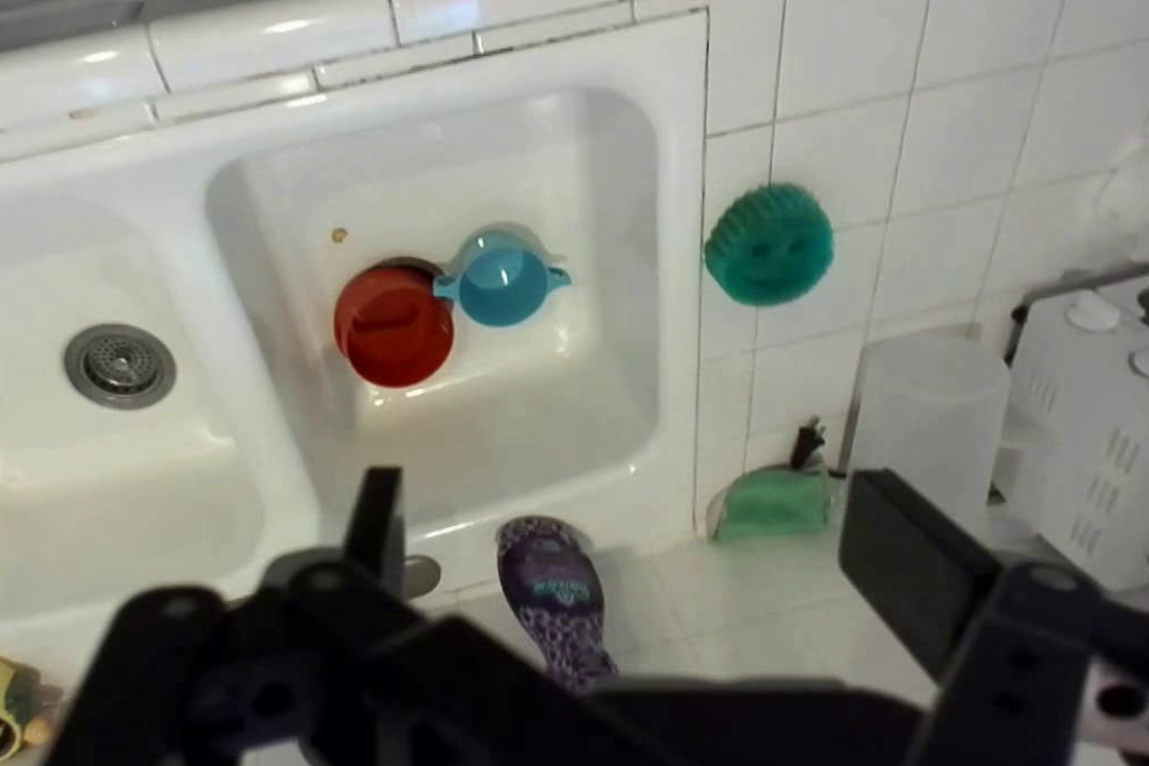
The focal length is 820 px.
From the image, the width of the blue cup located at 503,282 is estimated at 0.101 m.
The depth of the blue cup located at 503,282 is 0.866 m.
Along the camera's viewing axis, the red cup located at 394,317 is 0.908 m out.
